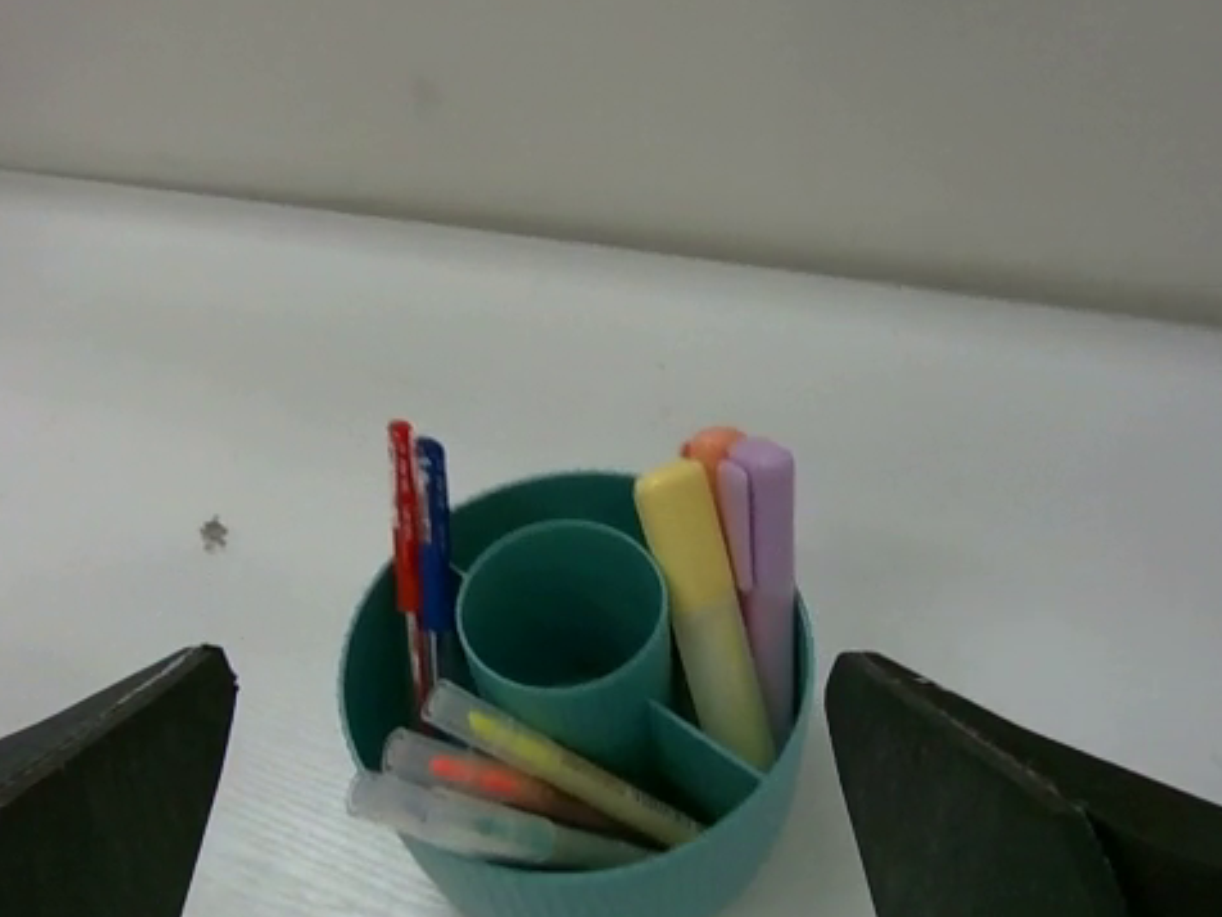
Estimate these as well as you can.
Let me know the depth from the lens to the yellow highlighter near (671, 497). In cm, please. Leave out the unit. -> 29.4
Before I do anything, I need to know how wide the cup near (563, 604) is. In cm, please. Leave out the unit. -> 6.8
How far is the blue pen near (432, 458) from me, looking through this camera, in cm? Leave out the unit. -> 33.3
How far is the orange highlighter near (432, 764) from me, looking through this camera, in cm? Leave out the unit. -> 28.3
